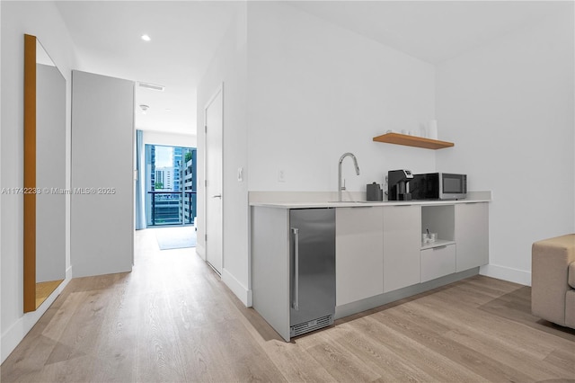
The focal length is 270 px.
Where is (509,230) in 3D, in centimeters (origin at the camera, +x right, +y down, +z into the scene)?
(232, 41, 285)

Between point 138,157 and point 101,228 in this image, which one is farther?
point 138,157

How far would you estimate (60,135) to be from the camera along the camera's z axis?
8.13 ft

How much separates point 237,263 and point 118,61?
9.95ft

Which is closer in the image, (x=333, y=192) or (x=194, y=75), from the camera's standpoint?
(x=333, y=192)

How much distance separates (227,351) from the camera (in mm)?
1555

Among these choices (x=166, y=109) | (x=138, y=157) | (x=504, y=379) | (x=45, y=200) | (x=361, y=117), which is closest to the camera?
(x=504, y=379)

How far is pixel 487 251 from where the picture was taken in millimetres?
2996

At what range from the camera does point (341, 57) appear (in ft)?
8.74

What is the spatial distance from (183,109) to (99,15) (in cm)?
288

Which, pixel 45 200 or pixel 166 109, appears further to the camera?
pixel 166 109

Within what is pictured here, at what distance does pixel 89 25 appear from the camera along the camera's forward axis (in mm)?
2713

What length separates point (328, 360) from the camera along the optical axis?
1.47 m

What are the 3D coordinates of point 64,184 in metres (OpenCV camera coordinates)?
(-2.15, -0.06, 2.63)

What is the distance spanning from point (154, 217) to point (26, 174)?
6325mm

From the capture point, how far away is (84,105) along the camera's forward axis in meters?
3.02

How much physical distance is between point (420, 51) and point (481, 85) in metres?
0.78

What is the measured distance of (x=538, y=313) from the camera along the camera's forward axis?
184 cm

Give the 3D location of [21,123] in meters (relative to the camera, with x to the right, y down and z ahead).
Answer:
(-1.69, -0.43, 1.73)

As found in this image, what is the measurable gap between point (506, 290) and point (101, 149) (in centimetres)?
441

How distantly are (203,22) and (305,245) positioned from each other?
2.39m

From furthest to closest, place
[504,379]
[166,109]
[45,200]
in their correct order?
1. [166,109]
2. [45,200]
3. [504,379]

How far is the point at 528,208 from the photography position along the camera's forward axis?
272 cm
